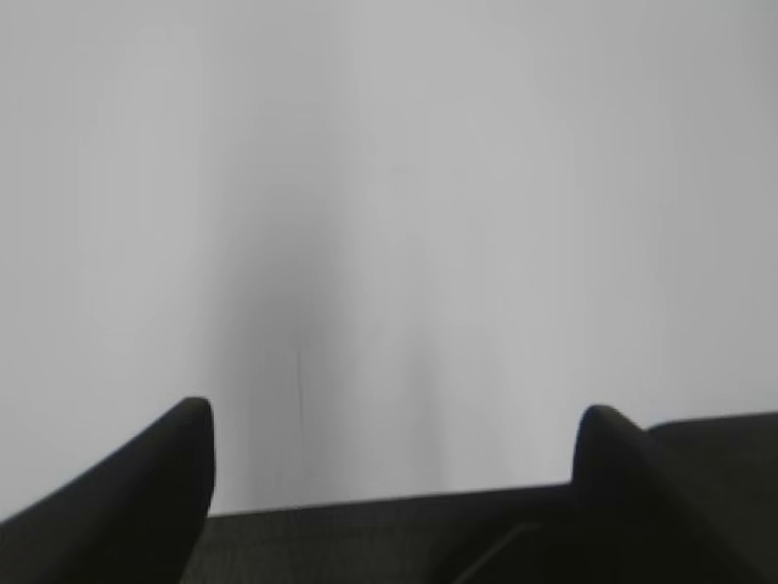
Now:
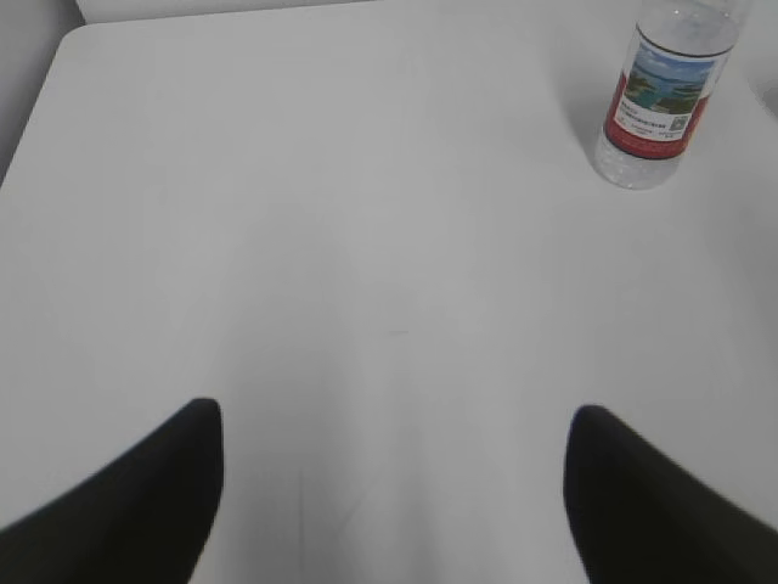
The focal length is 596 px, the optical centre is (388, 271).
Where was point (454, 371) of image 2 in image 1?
[464, 237]
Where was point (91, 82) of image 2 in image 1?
out of view
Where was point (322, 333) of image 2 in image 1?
[319, 190]
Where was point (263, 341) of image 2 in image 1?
[253, 197]
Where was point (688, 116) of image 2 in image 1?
out of view
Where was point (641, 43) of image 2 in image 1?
out of view
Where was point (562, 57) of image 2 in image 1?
out of view
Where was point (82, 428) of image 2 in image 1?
[63, 291]
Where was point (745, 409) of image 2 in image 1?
[775, 284]
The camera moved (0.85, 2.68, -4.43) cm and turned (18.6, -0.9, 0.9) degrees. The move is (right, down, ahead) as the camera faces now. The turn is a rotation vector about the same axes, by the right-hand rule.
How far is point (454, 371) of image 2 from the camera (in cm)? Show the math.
Match in image 1: (464, 237)
Lens distortion: small
Corrected for the turn = (464, 237) rotated by (-18.6, 0.9, -0.9) degrees = (477, 433)
Parallax in y = 433 - 371 = 62 px
Pixels from centre = 433 - 271 = 162 px
Depth = (focal length * move down - pixels from centre * move ahead) / parallax = (596 * 2.68 - 162 * (-4.43)) / 62 = (1597.28 - (-717.66)) / 62 = 2314.94 / 62 = 37.3 cm
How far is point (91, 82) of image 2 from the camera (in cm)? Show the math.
Match in image 1: out of view, so can't triangulate
Depth ~ 57.8 cm
